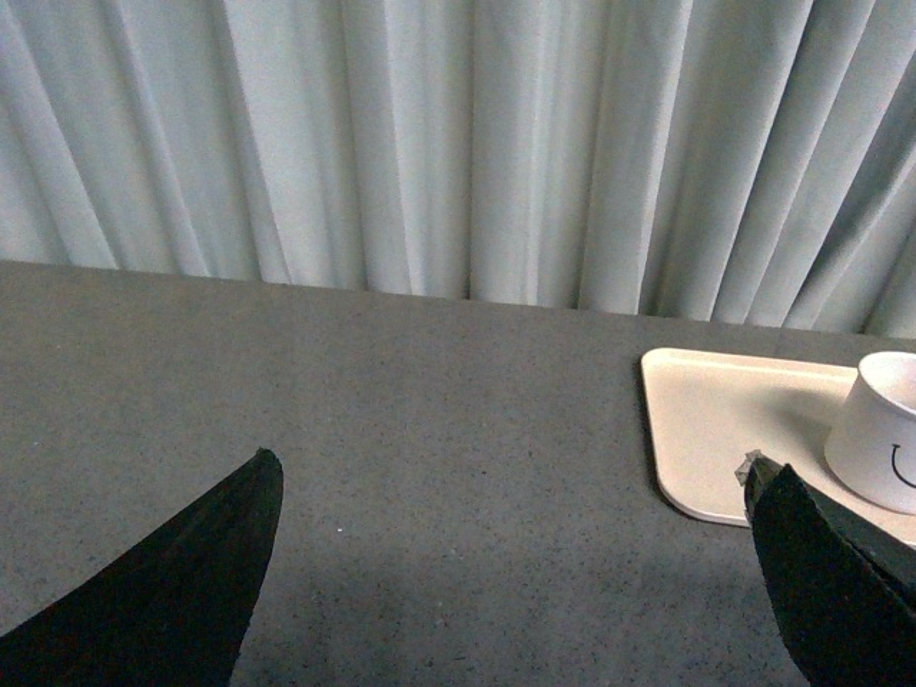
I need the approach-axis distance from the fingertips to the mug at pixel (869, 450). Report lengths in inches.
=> 9.5
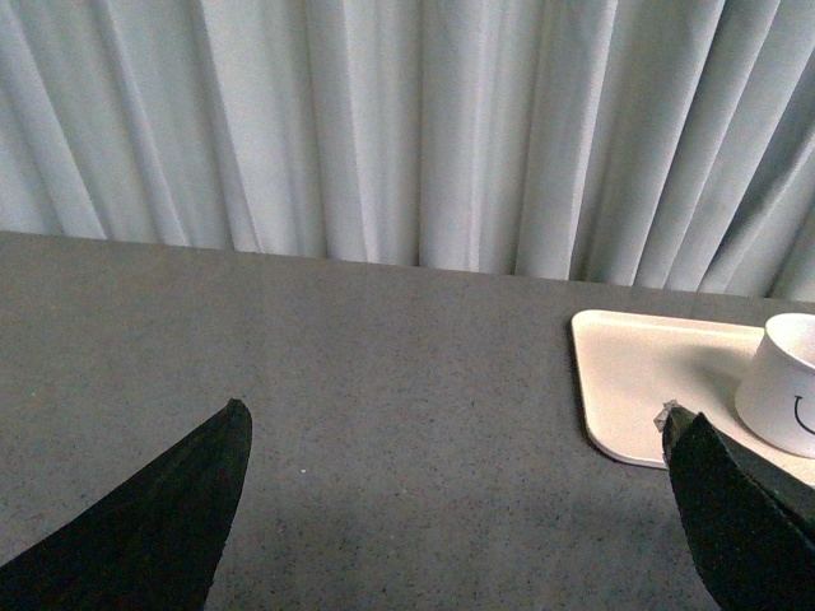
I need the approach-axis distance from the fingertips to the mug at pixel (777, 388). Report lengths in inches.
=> 9.5
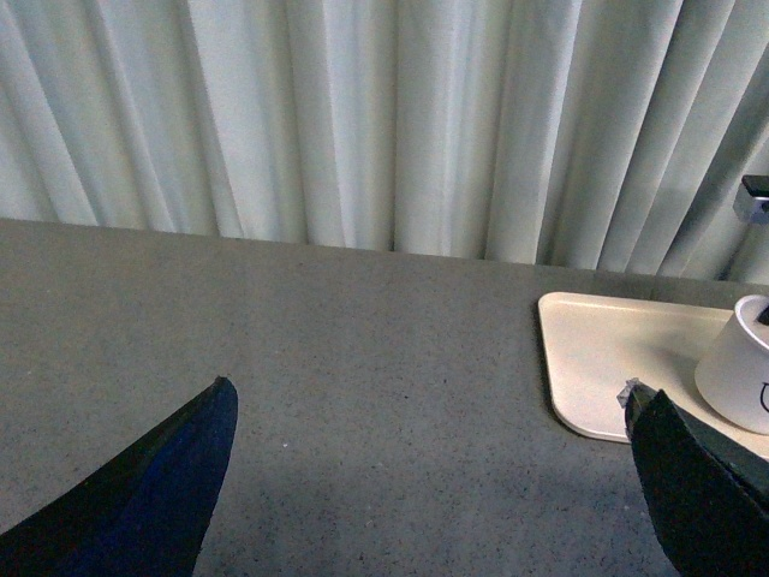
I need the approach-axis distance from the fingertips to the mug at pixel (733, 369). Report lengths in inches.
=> 9.5
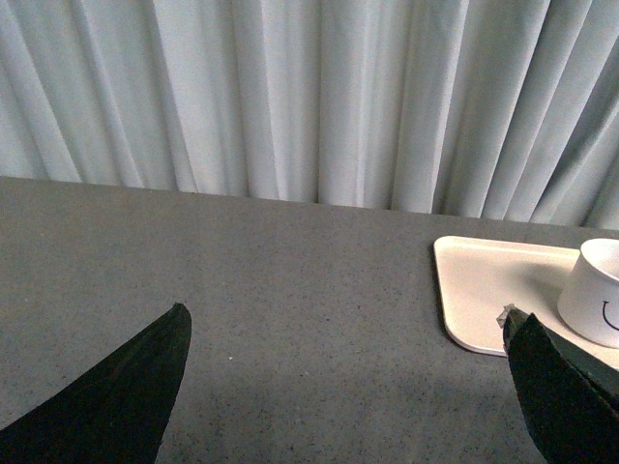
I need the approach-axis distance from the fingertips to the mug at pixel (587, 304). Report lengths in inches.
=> 9.5
